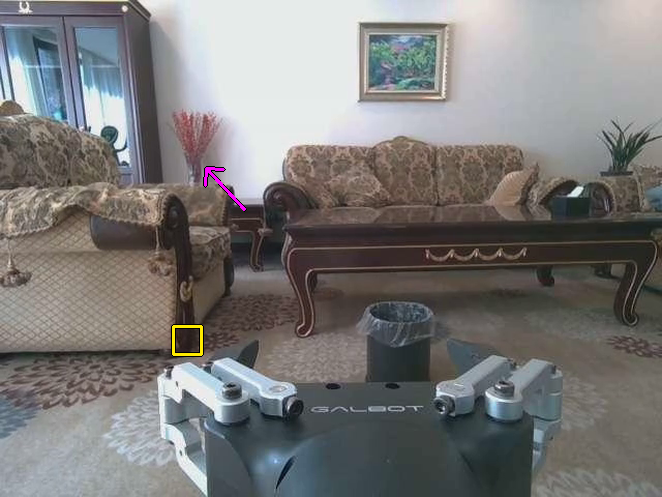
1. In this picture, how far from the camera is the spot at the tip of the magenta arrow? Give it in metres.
3.68 m
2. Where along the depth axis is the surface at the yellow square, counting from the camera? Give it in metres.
1.65 m
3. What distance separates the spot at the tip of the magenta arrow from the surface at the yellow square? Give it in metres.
2.40 m
